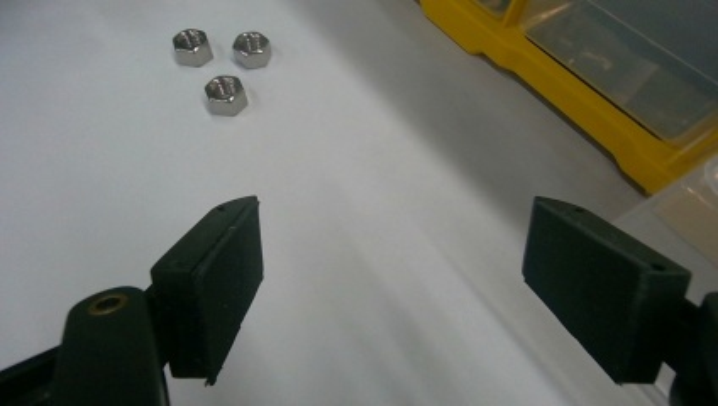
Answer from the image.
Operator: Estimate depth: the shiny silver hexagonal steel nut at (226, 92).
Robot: 21.4cm.
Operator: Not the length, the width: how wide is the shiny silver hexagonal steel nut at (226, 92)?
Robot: 2.0cm.
